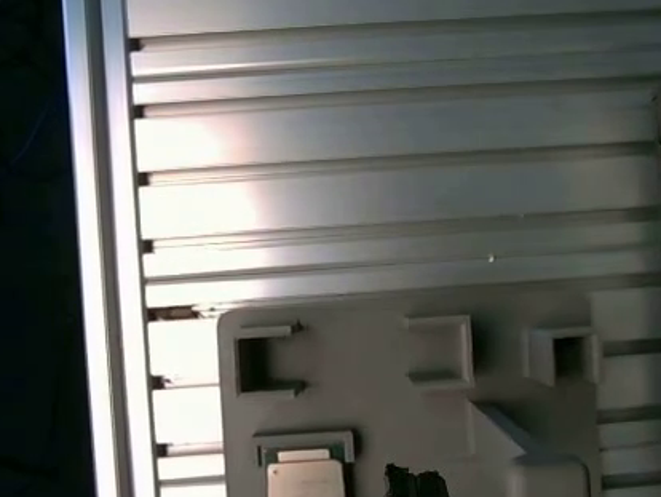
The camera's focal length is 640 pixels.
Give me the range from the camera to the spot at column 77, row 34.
0.390 meters
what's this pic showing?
A grey fixture plate with raised holders lying on a grooved silver metal surface.
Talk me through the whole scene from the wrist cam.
A grey plate with several raised holders and brackets sits on a slotted metal surface that looks like aluminium profile. A light-coloured block sits in one of the lower holders, and a jagged black shape shows at the bottom edge. Bright glare covers part of the metal on the left, and the far left side is nearly black.
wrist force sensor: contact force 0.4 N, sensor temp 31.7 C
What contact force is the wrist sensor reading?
It's reading 0.4 N.
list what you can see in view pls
Grooved metal surface, metal edge rail, grey plate with raised holders, a light-coloured block and a jagged black shape.
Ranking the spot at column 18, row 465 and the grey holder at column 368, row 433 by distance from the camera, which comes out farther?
the spot at column 18, row 465
